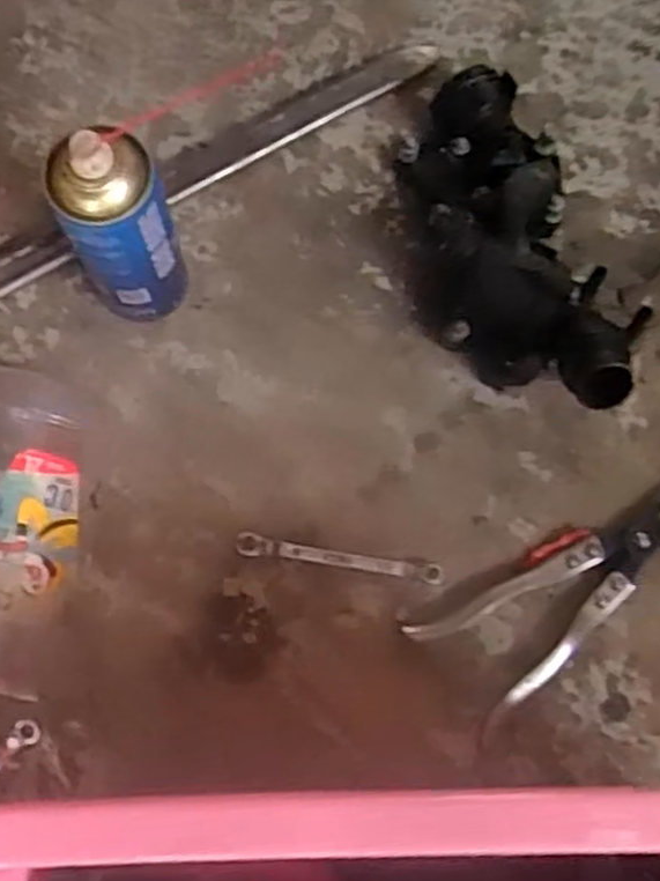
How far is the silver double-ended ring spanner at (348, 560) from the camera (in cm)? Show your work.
Opposite edges: (236, 542), (443, 576)
Physical span ~ 14.3 cm
Span in pixels = sqrt((443 - 236)**2 + (576 - 542)**2) = 210 px
Focal length ~ 870 px
Distance from the camera = focal length * physical span / span in pixels = 870 * 14.3 / 210 = 59.2 cm
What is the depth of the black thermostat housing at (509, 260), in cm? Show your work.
Opposite edges: (438, 90), (623, 403)
Physical span ~ 25.5 cm
Span in pixels = sqrt((623 - 438)**2 + (403 - 90)**2) = 364 px
Distance from the camera = focal length * physical span / span in pixels = 870 * 25.5 / 364 = 60.9 cm
